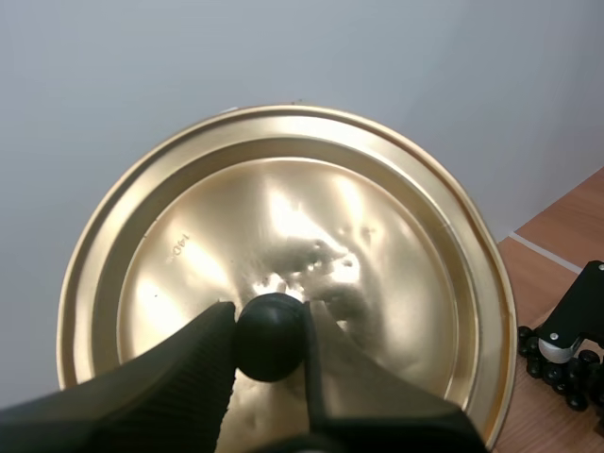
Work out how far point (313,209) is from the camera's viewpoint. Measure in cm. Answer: 15.0 cm
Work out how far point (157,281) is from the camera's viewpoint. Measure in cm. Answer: 15.0 cm
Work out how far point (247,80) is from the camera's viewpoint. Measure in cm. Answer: 34.6 cm
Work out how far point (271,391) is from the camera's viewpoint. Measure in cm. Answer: 13.5 cm
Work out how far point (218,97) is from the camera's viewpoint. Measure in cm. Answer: 34.1 cm
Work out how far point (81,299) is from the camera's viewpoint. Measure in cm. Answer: 14.3 cm
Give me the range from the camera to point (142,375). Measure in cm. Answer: 7.2 cm
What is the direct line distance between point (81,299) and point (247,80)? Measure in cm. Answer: 26.4 cm
